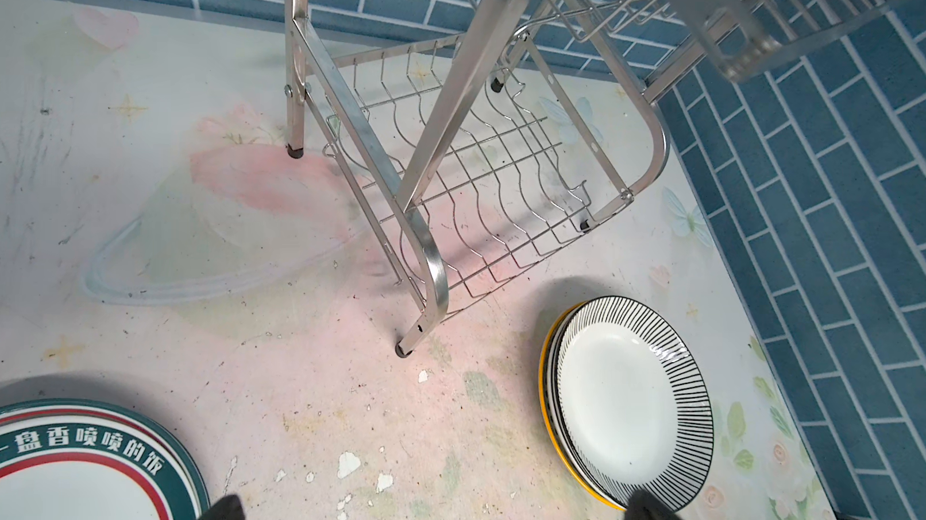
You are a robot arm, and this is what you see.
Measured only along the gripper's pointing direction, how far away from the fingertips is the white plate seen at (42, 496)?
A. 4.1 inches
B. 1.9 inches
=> A. 4.1 inches
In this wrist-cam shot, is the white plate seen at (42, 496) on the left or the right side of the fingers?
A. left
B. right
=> A. left
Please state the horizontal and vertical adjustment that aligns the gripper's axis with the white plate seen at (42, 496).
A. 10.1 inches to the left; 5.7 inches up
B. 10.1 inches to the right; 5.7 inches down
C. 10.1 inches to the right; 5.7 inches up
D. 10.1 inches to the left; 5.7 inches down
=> D. 10.1 inches to the left; 5.7 inches down
